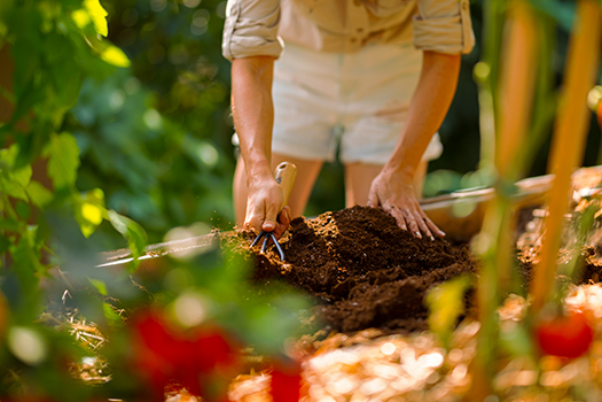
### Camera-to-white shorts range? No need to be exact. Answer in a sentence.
The depth at the white shorts is 1.9 meters.

